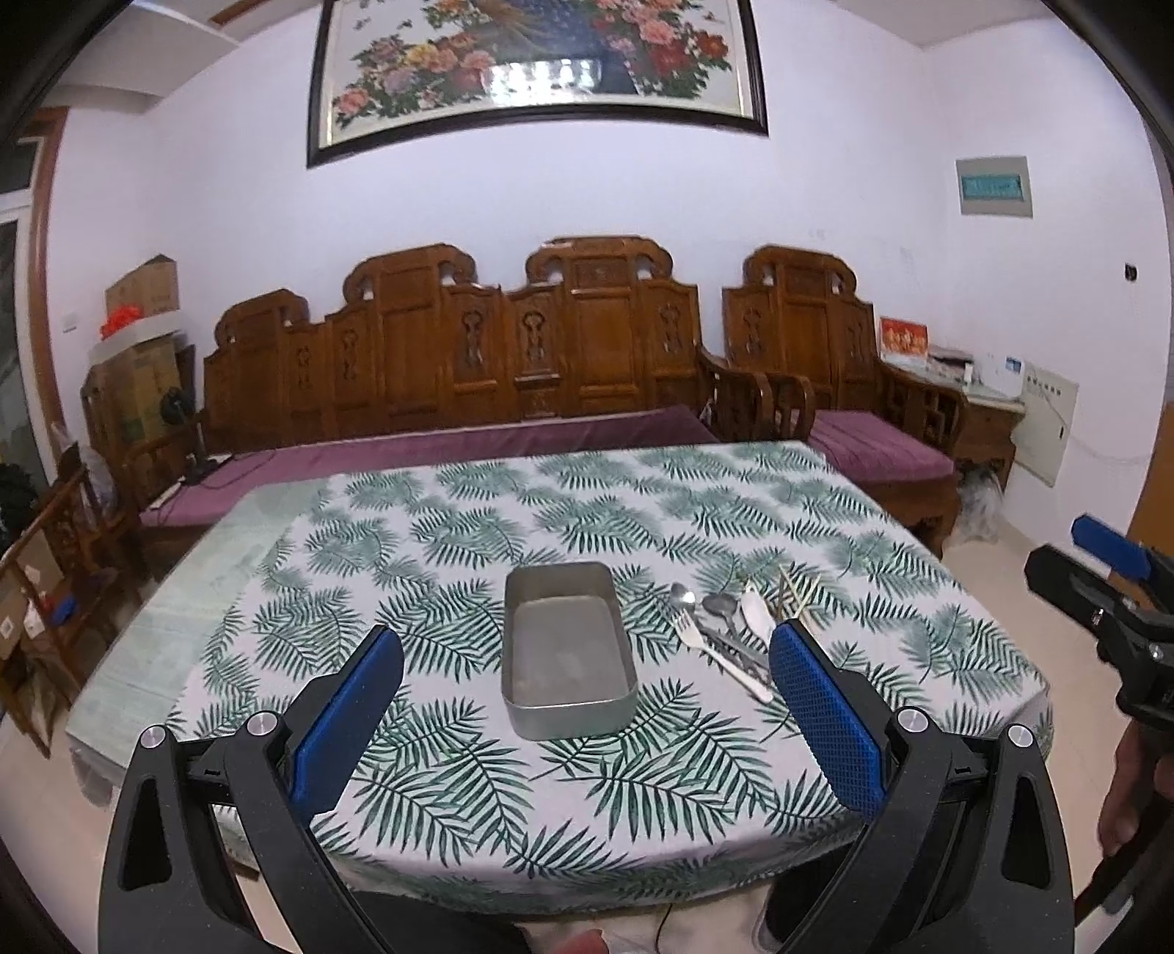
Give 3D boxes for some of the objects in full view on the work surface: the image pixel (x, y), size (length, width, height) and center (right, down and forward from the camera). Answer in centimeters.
gray metal tray: [569, 671], [21.7, 13.7, 5.3], [-2.3, 17.2, 44.6] cm

